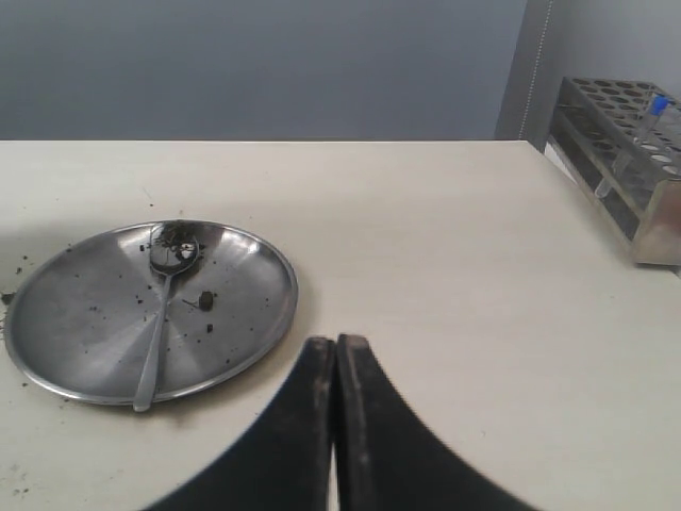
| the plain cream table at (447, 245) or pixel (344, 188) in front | the plain cream table at (447, 245) |
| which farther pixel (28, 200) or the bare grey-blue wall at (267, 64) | the bare grey-blue wall at (267, 64) |
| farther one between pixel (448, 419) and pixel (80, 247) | pixel (80, 247) |
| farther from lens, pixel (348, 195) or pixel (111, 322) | pixel (348, 195) |
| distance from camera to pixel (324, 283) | 43.8 cm |
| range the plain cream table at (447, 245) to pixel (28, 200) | 41.5 cm |
